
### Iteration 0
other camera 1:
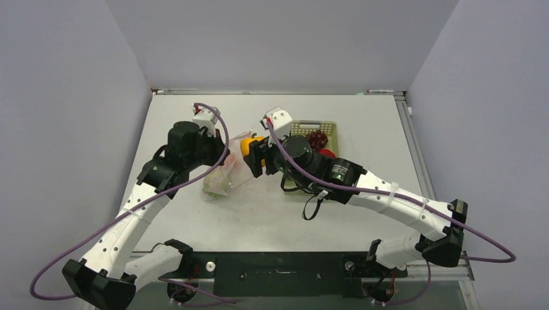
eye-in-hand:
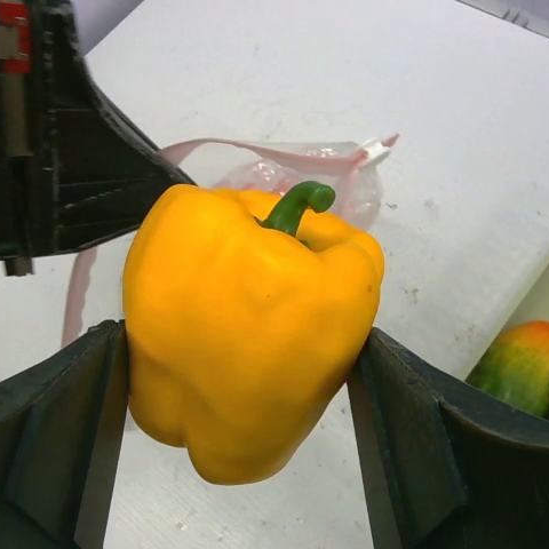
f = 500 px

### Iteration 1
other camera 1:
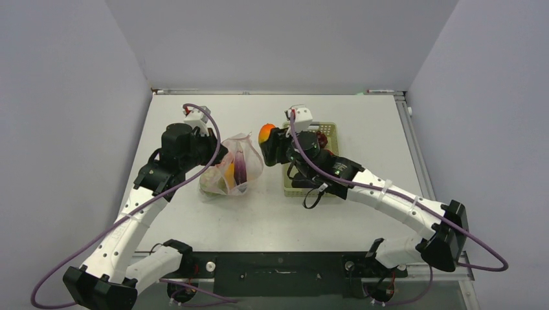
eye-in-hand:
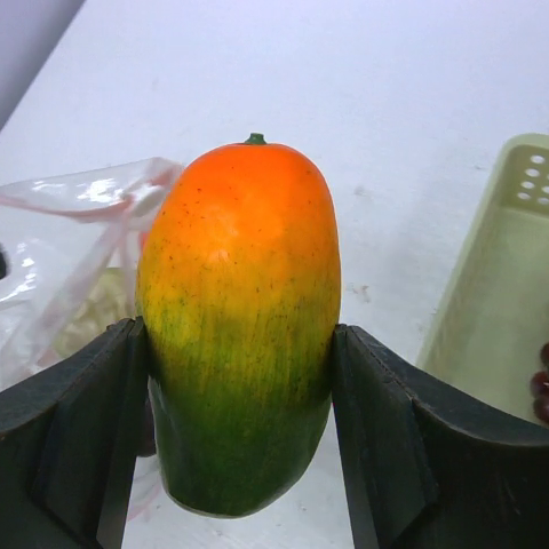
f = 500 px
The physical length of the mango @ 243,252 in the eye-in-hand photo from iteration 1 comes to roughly 11 cm.
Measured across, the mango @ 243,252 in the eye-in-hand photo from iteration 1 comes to 5 cm.
